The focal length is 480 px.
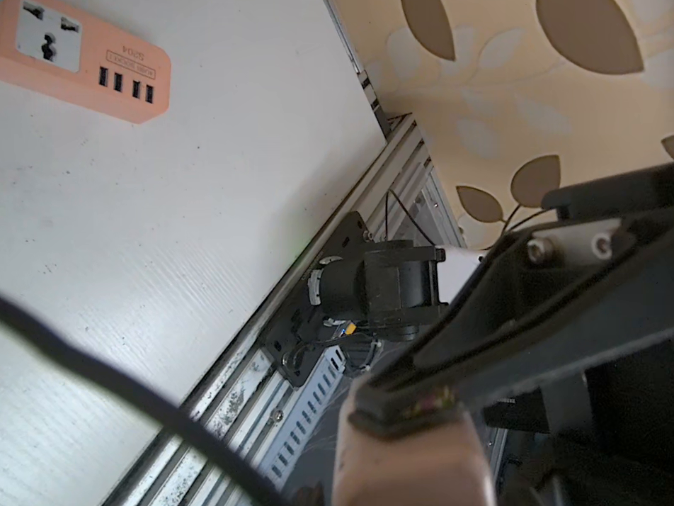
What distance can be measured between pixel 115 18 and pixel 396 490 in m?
0.407

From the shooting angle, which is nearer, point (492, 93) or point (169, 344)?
point (169, 344)

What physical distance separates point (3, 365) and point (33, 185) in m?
0.106

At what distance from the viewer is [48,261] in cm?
34.5

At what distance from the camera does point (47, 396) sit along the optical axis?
34.1cm

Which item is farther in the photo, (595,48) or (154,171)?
(595,48)

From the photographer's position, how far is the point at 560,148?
618 mm

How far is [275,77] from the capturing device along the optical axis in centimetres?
50.4

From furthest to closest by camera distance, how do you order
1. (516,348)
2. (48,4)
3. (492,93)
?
1. (492,93)
2. (48,4)
3. (516,348)

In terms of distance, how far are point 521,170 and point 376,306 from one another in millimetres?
366

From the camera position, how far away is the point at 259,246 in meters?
0.474

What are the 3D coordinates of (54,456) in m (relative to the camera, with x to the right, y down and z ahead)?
(-0.176, 0.122, 0.342)

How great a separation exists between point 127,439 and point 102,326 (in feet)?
0.260

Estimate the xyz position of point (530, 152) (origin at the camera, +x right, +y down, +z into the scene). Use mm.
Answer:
(282, -135, 645)

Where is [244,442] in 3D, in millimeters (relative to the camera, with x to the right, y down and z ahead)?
(-77, 157, 442)

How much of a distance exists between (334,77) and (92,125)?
28.8cm

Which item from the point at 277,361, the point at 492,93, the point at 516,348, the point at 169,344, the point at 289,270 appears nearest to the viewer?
the point at 516,348

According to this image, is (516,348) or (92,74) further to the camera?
(92,74)

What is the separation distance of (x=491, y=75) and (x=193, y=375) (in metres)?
0.493

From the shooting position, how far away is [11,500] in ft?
1.065

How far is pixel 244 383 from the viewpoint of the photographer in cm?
45.0

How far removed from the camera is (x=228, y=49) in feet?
1.520

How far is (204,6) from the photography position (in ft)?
1.466
